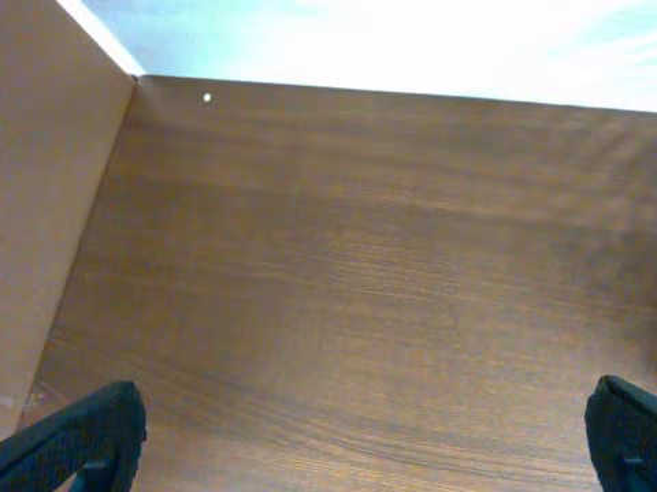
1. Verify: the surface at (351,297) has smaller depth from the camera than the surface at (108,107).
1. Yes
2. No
1
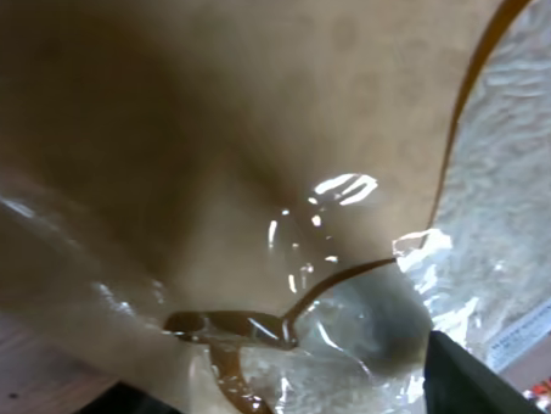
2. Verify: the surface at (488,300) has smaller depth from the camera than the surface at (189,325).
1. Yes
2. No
2
